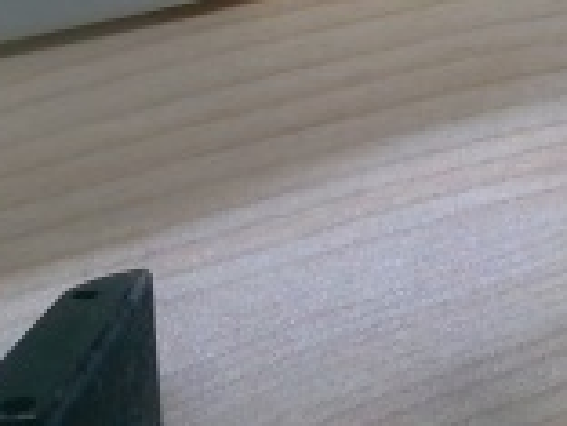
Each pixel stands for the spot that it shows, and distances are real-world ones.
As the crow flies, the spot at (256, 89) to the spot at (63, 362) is 8 centimetres.
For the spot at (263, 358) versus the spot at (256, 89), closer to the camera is the spot at (263, 358).
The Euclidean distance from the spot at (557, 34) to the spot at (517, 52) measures 1 centimetre.
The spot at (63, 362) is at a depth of 7 centimetres.
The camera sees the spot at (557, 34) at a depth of 16 centimetres.
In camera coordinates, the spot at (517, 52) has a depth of 15 centimetres.
